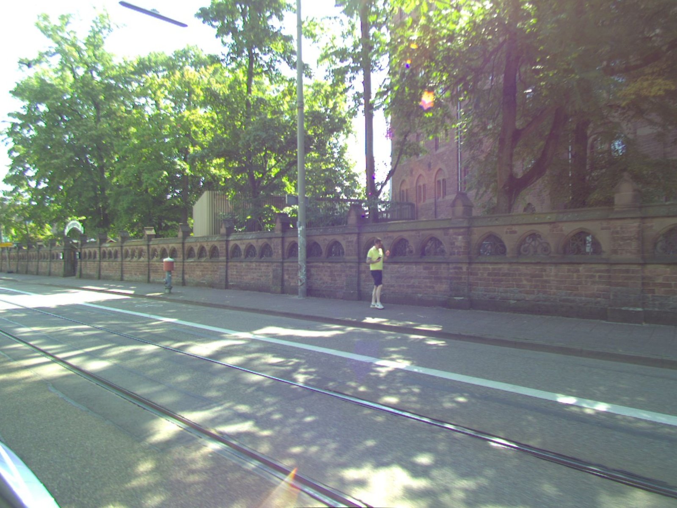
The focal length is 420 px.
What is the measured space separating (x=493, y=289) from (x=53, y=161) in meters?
31.4

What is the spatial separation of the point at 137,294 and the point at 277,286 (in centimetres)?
627

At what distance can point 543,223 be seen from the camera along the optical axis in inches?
361

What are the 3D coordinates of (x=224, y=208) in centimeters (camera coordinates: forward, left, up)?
(2156, 575, 225)

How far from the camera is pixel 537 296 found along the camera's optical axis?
9.25 metres

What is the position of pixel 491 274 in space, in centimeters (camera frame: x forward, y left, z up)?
(995, -363, -47)

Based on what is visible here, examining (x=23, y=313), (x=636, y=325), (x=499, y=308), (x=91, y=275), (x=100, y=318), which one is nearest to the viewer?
(x=636, y=325)

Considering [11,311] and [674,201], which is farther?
[11,311]

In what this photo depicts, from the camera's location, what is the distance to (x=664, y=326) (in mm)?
7387

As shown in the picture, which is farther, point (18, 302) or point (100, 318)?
point (18, 302)

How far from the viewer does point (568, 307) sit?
8817mm

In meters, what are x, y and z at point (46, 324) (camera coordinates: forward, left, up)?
(9.54, 6.51, -1.52)

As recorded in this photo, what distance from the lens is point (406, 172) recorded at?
128 ft

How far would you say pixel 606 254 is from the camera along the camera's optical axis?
27.6 feet

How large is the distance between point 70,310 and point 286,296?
6.33 m

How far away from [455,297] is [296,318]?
13.1 ft

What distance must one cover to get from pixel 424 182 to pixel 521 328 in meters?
30.2

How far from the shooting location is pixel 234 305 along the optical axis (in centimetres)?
1265

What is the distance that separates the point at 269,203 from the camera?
2250 cm

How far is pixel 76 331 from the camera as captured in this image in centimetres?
857

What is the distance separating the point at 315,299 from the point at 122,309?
5673mm

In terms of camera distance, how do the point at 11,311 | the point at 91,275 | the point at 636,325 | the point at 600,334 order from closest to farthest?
the point at 600,334, the point at 636,325, the point at 11,311, the point at 91,275
